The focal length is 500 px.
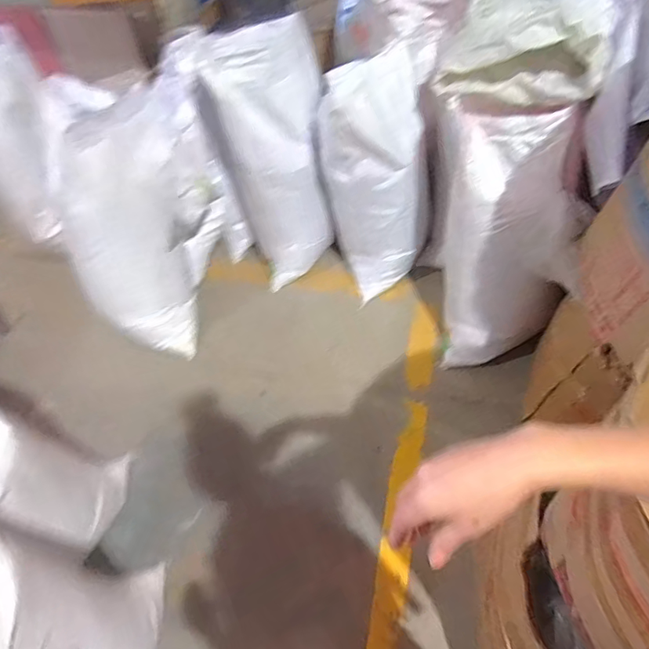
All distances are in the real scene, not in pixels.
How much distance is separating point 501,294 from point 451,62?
64.9 cm

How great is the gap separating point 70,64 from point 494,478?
2.086 meters

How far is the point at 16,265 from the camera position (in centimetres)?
206.2

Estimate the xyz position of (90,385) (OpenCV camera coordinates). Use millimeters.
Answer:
(-798, 207, 1700)

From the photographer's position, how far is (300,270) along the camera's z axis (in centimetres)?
191.2

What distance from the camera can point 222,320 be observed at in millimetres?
1836

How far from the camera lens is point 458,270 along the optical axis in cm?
154.5

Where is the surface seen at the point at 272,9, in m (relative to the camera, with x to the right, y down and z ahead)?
(-0.206, -1.245, 1.968)

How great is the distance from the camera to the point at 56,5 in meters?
1.696

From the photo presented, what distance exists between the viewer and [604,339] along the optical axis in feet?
3.440

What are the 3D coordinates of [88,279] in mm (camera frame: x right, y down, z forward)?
(-756, -144, 1595)

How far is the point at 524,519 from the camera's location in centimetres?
97.0

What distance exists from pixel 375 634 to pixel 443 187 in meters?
1.330

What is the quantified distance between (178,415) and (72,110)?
0.979 meters

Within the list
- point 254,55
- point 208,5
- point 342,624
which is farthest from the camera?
point 208,5

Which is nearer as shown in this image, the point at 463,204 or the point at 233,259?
the point at 463,204

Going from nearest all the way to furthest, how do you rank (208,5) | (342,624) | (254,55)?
(342,624) < (254,55) < (208,5)

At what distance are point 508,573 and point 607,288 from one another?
0.612 metres

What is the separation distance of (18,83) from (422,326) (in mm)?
1563

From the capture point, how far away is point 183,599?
1297 millimetres

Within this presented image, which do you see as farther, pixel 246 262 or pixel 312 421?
pixel 246 262

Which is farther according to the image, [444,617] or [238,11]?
[238,11]

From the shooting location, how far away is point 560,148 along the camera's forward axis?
122.8cm
